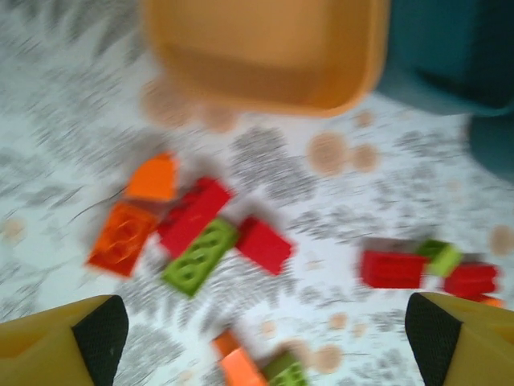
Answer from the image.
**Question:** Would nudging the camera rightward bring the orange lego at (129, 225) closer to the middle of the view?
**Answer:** No

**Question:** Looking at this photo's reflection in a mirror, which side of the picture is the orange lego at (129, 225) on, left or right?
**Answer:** Right

